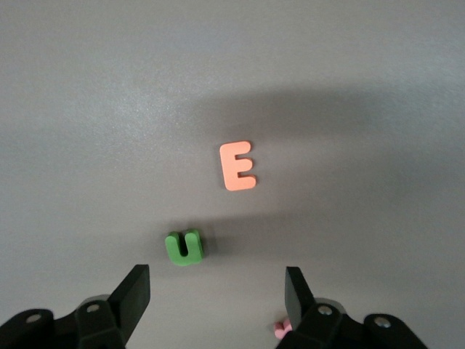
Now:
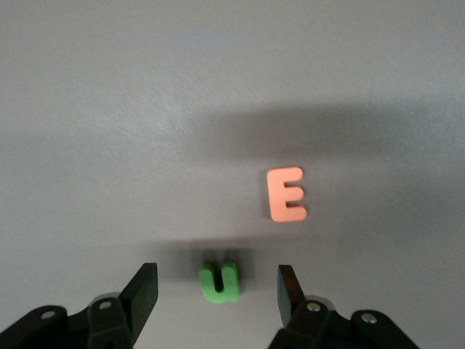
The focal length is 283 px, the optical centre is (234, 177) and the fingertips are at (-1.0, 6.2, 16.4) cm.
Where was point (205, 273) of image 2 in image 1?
[170, 239]
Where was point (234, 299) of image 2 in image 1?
[198, 261]
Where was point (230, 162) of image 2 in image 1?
[187, 139]
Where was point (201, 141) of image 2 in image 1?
[165, 123]
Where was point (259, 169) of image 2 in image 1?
[213, 144]
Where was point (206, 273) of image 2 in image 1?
[171, 239]
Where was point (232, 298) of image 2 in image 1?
[196, 261]
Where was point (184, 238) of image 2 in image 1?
[152, 211]
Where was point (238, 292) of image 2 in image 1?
[201, 255]
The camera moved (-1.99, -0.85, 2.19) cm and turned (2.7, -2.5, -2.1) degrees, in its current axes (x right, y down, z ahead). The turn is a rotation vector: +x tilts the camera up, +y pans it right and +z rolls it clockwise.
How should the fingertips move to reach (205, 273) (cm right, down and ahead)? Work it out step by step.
Match in image 1: (170, 239)
Lens distortion: small
Corrected for the turn = (170, 239) rotated by (-2.7, 2.5, 2.1) degrees = (180, 250)
Disparity in x = 180 − 205 = -25 px
Pixels from centre = 180 − 234 = -54 px
Depth = (focal length × move right − pixels from centre × move ahead) ÷ disparity = (283 × (-1.99) − (-54) × 2.19) ÷ (-25) = (-563.17 − (-118.26)) ÷ (-25) = -444.91 ÷ (-25) = 17.8 cm
Right of the camera = (x − centre x) × depth ÷ focal length = (205 − 234) × 17.8 ÷ 283 = -1.8 cm
Down from the camera = (y − centre y) × depth ÷ focal length = (273 − 177) × 17.8 ÷ 283 = 6.0 cm
From the fingertips = (right, down, depth) − fingertips = (-1.8, 6.0, 17.8) − (-1.0, 6.2, 16.4) = (-0.8, -0.2, 1.4) cm
Between the fingers? maybe
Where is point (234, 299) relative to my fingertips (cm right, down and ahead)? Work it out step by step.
Match in image 1: (198, 261)
Lens distortion: small
Corrected for the turn = (198, 261) rotated by (-2.7, 2.5, 2.1) degrees = (207, 274)
Disparity in x = 207 − 234 = -27 px
Pixels from centre = 207 − 234 = -27 px
Depth = (focal length × move right − pixels from centre × move ahead) ÷ disparity = (283 × (-1.99) − (-27) × 2.19) ÷ (-27) = (-563.17 − (-59.13)) ÷ (-27) = -504.04 ÷ (-27) = 18.7 cm
Right of the camera = (x − centre x) × depth ÷ focal length = (234 − 234) × 18.7 ÷ 283 = 0.0 cm
Down from the camera = (y − centre y) × depth ÷ focal length = (299 − 177) × 18.7 ÷ 283 = 8.1 cm
From the fingertips = (right, down, depth) − fingertips = (0.0, 8.1, 18.7) − (-1.0, 6.2, 16.4) = (1.0, 1.9, 2.3) cm
Between the fingers? no
